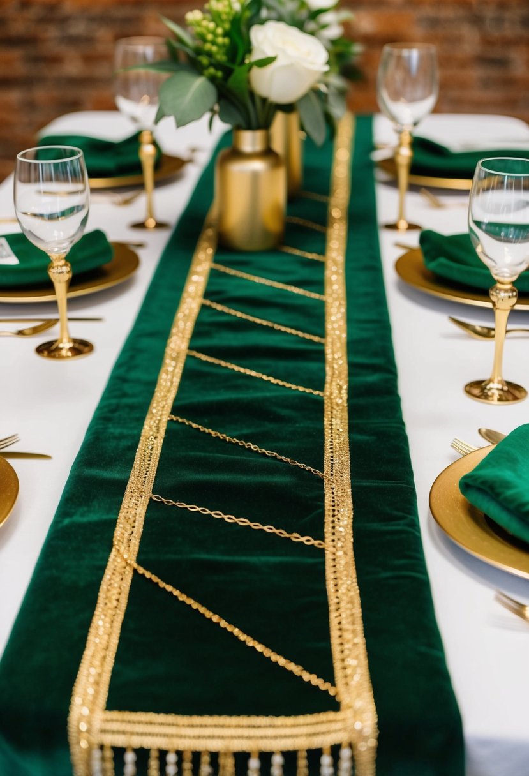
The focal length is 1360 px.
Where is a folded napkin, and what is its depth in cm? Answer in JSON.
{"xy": [104, 154], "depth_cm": 204.6}
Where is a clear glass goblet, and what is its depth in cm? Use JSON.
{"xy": [54, 223], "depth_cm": 143.2}
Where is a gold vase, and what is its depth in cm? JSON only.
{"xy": [251, 193], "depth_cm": 171.7}
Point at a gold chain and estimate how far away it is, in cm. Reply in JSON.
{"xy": [234, 630], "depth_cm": 112.8}
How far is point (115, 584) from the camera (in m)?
1.164
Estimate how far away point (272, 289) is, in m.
1.646
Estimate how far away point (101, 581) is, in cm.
116.9
